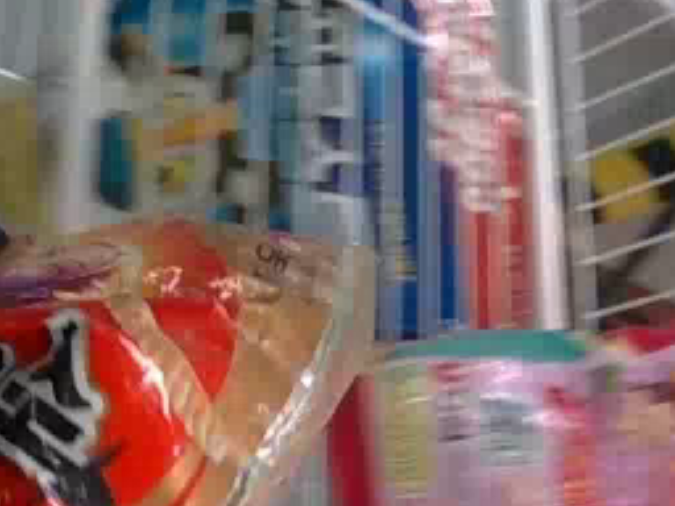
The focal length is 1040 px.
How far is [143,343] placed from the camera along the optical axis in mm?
182

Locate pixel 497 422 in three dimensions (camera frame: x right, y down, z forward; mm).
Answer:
(51, 56, 339)

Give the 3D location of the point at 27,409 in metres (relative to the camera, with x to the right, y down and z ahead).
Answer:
(-0.053, 0.027, 0.174)

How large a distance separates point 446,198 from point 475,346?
153mm

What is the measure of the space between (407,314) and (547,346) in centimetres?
12.4

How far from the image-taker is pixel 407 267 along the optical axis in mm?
491

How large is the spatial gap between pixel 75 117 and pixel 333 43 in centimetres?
20.0

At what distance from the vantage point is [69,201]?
33.0 cm

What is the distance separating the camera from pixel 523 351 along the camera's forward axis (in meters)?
0.362

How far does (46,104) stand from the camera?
586mm

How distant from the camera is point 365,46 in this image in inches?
20.27

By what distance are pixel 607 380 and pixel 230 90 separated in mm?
254

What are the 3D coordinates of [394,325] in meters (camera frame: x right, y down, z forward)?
(0.026, 0.034, 0.482)

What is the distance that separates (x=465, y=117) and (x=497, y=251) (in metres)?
0.069

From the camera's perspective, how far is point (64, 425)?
0.173 m

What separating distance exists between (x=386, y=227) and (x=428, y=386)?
0.511 feet

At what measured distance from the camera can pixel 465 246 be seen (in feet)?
1.639

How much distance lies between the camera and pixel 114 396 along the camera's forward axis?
0.575 ft
